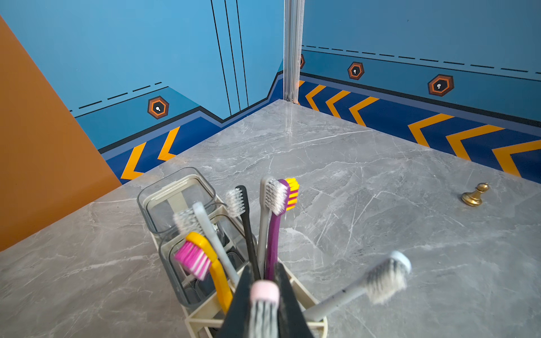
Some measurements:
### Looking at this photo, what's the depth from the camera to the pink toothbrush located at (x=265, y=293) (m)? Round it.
Approx. 0.07 m

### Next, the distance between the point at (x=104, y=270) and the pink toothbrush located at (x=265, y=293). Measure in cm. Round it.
Approx. 33 cm

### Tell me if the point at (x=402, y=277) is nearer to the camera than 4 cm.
No

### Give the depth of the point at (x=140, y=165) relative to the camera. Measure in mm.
Approx. 438 mm

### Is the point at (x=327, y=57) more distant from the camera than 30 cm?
Yes

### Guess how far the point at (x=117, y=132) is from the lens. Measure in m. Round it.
Approx. 0.38 m

